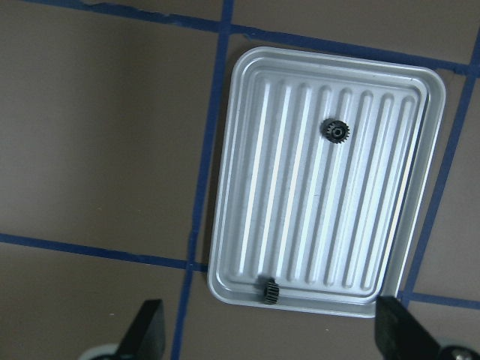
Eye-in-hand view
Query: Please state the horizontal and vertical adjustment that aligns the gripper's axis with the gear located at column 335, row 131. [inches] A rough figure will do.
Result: right 3 / up 3
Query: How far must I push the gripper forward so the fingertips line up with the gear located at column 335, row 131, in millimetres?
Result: 187
